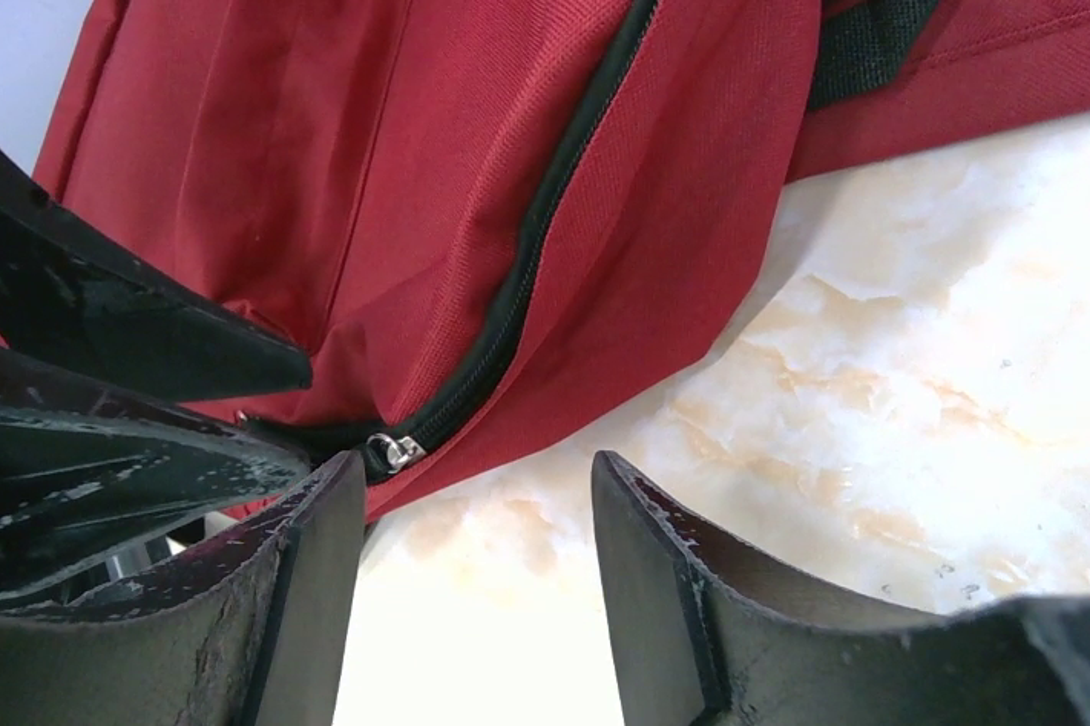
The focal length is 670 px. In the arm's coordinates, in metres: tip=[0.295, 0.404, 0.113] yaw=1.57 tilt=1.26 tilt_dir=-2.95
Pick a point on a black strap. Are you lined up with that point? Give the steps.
Black strap: pixel (868, 34)
Where the gripper would land if lowered vertically: (630, 511)
Error right in the picture ≈ 0.097 m
Error up in the picture ≈ 0.135 m
Picture right, in the arm's axes = (cos(yaw), sin(yaw)) = (cos(1.57), sin(1.57)) = (0.001, 1.000)
Picture up, in the arm's axes = (-sin(yaw), cos(yaw)) = (-1.000, 0.001)
Move = error right · picture right + error up · picture up = 0.097 · (0.001, 1.000) + 0.135 · (-1.000, 0.001) = (-0.135, 0.097) m
Goal = tip + move = (0.295, 0.404) + (-0.135, 0.097) = (0.160, 0.501) m
Distance to move = √((-0.135)² + 0.097²) = 0.166 m
Lined up (within 0.02 m)? 0.166 ≥ 0.02, so no
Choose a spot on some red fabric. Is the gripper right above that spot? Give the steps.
Red fabric: pixel (299, 144)
Where the gripper would land if lowered vertically: (630, 511)
Error right in the picture ≈ -0.114 m
Error up in the picture ≈ 0.156 m
Picture right, in the arm's axes = (cos(yaw), sin(yaw)) = (cos(1.57), sin(1.57)) = (0.001, 1.000)
Picture up, in the arm's axes = (-sin(yaw), cos(yaw)) = (-1.000, 0.001)
Move = error right · picture right + error up · picture up = -0.114 · (0.001, 1.000) + 0.156 · (-1.000, 0.001) = (-0.156, -0.114) m
Goal = tip + move = (0.295, 0.404) + (-0.156, -0.114) = (0.139, 0.290) m
Distance to move = √((-0.156)² + (-0.114)²) = 0.193 m
Lined up (within 0.02 m)? 0.193 ≥ 0.02, so no
